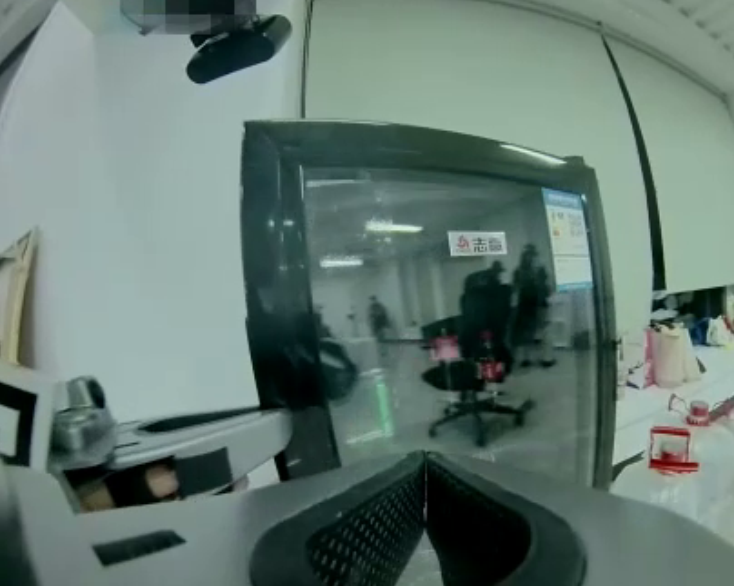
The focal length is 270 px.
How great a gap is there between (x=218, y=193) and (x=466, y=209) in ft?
3.04

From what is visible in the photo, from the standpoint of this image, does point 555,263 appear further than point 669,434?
No

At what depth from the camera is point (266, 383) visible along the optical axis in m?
0.20

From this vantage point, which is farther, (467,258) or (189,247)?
(189,247)

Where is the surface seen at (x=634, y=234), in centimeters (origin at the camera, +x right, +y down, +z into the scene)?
(139.3, -36.1, 102.4)

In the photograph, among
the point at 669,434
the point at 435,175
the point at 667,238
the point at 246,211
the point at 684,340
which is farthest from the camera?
the point at 667,238

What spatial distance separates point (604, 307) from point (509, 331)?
0.14m

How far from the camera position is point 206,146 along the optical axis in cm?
92.1

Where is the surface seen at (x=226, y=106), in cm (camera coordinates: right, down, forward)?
(-55.4, -70.1, 93.0)

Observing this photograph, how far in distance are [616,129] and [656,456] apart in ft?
5.55

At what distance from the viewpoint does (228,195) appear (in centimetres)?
90.6

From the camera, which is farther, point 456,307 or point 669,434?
point 669,434

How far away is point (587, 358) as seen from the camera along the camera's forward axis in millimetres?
254

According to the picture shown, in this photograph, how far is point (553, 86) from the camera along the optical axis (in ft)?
3.47

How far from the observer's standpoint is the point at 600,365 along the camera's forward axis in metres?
0.25

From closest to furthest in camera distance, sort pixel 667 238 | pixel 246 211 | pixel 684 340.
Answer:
pixel 246 211 → pixel 684 340 → pixel 667 238

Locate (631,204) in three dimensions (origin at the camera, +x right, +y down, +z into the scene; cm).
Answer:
(138.1, -53.8, 103.1)

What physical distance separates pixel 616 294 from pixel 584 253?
1.24 metres

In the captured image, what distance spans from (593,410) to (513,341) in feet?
0.54

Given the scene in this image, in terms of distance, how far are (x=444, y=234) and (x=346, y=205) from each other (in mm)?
94

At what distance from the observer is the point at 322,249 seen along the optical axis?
21.9 cm

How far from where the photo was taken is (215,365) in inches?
34.77

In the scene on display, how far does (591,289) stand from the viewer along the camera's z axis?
257 millimetres
